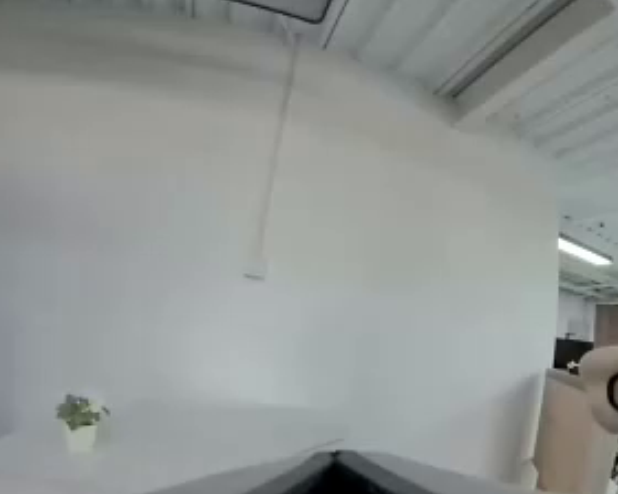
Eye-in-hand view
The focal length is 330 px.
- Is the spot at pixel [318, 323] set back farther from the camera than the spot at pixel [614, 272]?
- no
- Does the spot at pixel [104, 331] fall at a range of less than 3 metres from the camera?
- yes
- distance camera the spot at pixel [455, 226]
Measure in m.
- 1.79 metres
